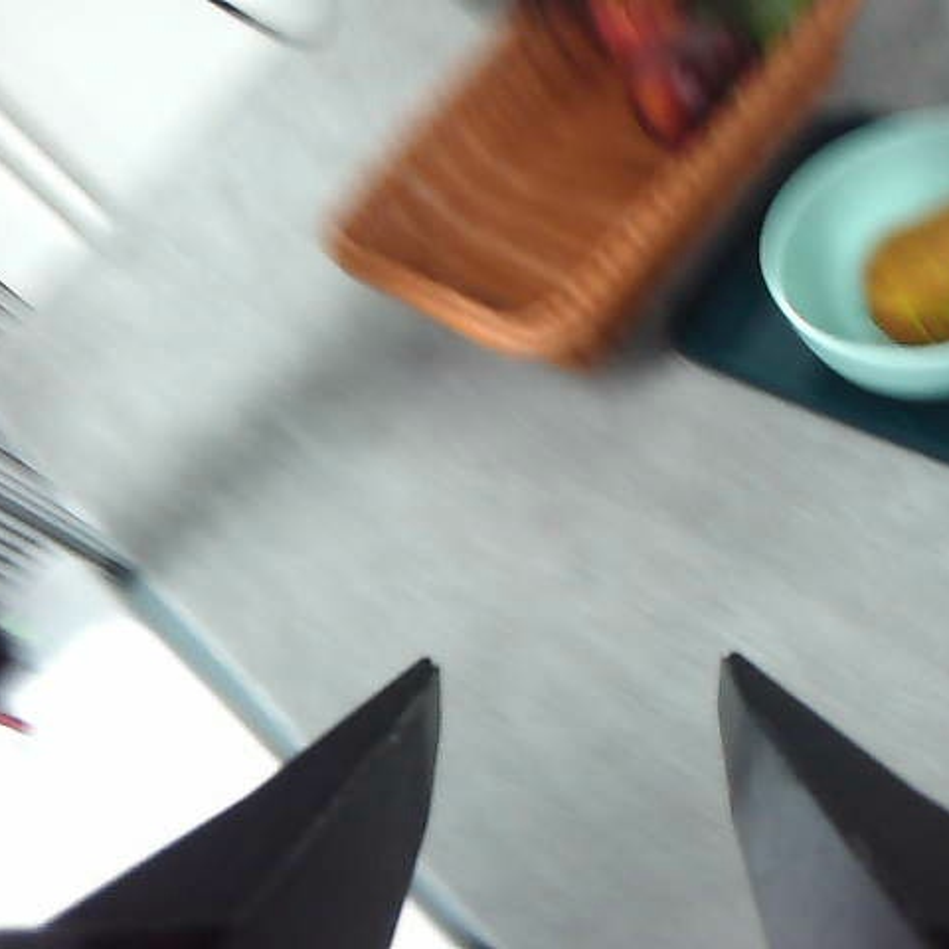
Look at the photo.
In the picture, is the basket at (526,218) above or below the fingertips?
In the picture, the basket at (526,218) is above the fingertips.
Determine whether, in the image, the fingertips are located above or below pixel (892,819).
In the image, the fingertips are above pixel (892,819).
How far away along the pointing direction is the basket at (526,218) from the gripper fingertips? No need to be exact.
Looking down the gripper's axis, the fingertips are behind the basket by 42 centimeters.
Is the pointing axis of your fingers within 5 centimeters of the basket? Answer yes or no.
Yes.
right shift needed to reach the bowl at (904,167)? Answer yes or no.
Yes.
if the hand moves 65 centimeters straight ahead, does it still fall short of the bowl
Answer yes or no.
No.
